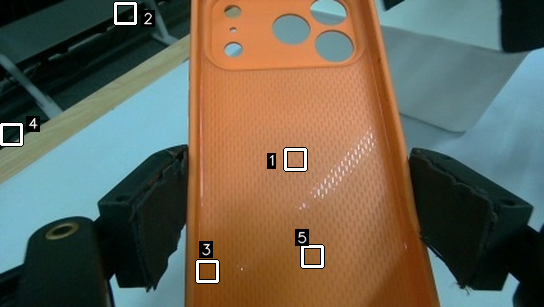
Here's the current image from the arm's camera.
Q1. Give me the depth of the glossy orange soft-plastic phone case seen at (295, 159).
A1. Around 9.5cm.

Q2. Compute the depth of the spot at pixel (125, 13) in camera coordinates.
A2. Around 180.2cm.

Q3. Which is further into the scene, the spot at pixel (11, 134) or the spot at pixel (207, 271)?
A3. The spot at pixel (11, 134).

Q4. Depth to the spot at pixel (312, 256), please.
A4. Around 8.5cm.

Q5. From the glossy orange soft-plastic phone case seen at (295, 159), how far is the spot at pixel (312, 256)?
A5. Around 3.2cm.

